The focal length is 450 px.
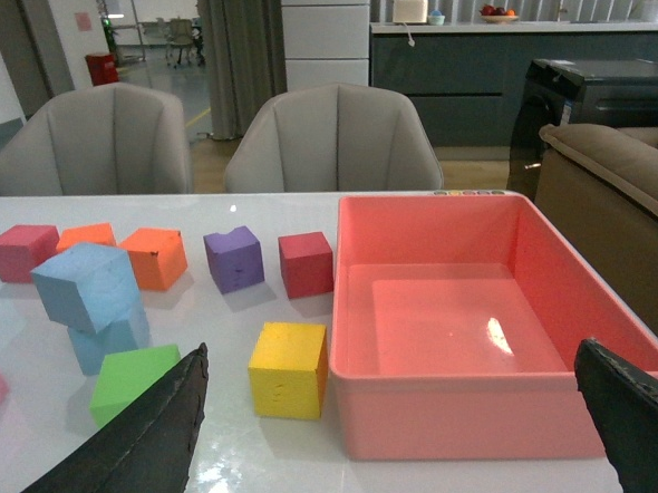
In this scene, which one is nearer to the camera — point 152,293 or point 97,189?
point 152,293

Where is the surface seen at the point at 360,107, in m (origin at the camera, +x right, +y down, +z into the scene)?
(0.076, -0.331, 1.063)

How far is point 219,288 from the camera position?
589mm

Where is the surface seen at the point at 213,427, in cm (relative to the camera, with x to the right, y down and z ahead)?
(-10.5, 16.6, 40.3)

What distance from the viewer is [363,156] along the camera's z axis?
1073 millimetres

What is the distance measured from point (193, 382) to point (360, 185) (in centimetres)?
101.9

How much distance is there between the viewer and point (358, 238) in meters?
0.620

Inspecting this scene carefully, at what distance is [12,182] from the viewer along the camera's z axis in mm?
1067

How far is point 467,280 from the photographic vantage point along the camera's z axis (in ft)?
1.952

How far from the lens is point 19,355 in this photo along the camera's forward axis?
495mm

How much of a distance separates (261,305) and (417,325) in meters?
0.197

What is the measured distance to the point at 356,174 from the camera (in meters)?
1.086

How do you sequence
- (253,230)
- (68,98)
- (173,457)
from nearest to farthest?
(173,457)
(253,230)
(68,98)

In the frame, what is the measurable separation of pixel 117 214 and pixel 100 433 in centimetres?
83.7

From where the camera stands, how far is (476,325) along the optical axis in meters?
0.515

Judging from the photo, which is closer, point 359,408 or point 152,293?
point 359,408

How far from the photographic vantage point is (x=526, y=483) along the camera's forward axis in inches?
13.56

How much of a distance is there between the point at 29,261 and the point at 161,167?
456 mm

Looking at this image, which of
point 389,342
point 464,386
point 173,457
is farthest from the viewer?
point 389,342

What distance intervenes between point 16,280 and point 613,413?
0.730 meters

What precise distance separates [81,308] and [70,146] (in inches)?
32.74

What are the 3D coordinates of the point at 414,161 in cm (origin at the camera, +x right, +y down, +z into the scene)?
(19.6, -19.6, 102.0)
